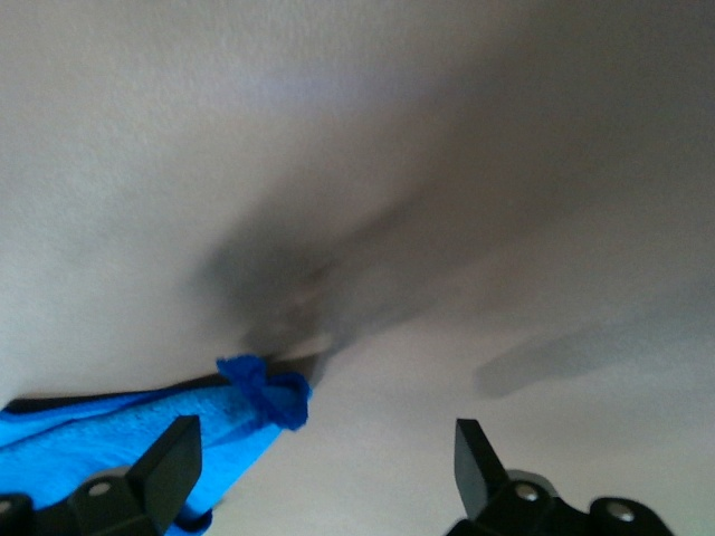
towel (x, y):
112,430
